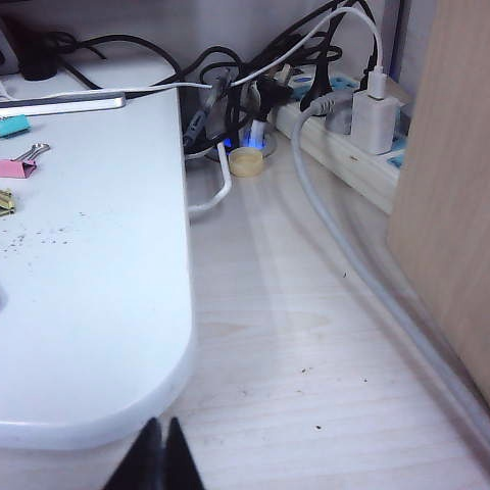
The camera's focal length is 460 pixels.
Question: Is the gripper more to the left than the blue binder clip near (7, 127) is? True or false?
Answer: false

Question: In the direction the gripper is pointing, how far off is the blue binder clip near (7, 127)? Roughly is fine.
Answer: The axial distance from the jaws to the blue binder clip near (7, 127) is 31 cm.

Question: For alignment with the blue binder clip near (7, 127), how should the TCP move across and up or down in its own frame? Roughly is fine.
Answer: The alignment correction needed for the blue binder clip near (7, 127) in gripper coordinates is 16 cm to the left and 4 cm down.

